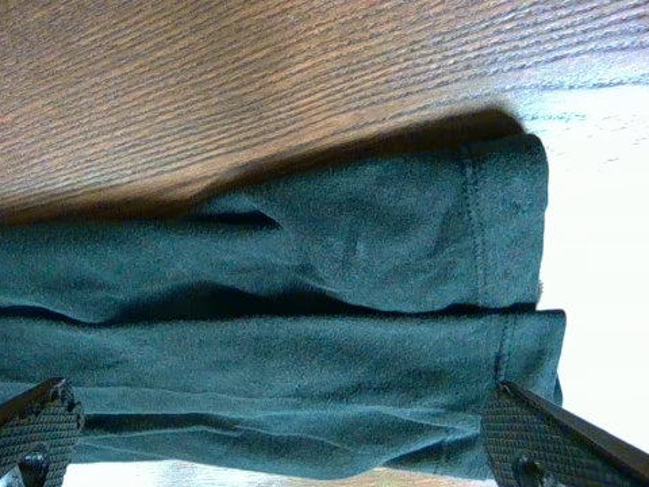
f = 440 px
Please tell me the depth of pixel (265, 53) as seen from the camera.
5.7 in
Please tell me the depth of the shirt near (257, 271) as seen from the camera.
7.4 in
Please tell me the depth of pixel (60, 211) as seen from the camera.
7.1 in
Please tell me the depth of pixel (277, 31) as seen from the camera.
5.6 in
